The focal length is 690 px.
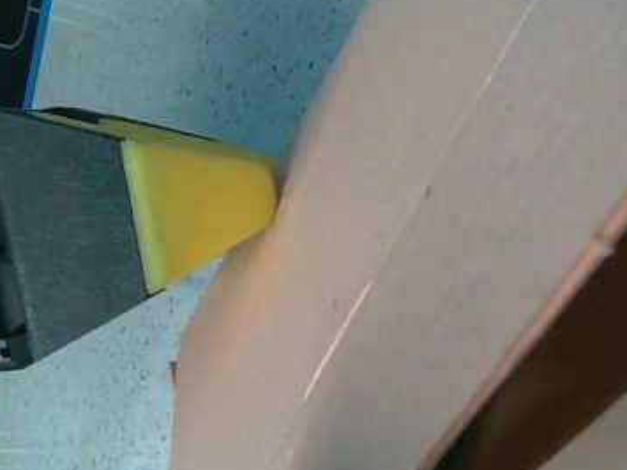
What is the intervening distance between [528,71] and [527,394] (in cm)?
10.2

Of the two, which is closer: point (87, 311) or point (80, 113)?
point (87, 311)

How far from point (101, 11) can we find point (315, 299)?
41.8 cm

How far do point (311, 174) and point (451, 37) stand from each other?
2.03 inches

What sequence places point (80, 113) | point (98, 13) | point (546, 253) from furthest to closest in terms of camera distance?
point (98, 13) > point (80, 113) > point (546, 253)

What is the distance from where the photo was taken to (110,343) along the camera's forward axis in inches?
14.45

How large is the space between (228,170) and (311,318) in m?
0.051

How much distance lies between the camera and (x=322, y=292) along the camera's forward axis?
5.13 inches

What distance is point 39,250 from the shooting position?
15.8 centimetres

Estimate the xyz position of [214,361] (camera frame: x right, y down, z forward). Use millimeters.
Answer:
(-26, 34, 181)

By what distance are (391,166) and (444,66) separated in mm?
18

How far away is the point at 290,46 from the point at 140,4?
0.619 ft

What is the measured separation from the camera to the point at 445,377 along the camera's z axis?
6.7 centimetres

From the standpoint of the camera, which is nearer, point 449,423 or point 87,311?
point 449,423

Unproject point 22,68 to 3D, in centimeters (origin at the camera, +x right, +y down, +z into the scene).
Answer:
(-28.5, -16.2, 67.5)

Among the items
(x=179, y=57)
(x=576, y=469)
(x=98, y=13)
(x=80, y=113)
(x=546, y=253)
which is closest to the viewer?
(x=546, y=253)

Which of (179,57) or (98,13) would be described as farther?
(98,13)

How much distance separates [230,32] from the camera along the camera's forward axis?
32.0cm

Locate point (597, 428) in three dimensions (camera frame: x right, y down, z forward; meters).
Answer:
(0.059, 0.040, 0.144)

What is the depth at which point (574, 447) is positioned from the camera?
147 millimetres

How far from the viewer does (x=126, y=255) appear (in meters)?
0.156

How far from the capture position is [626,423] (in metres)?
0.140

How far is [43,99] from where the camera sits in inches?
22.72
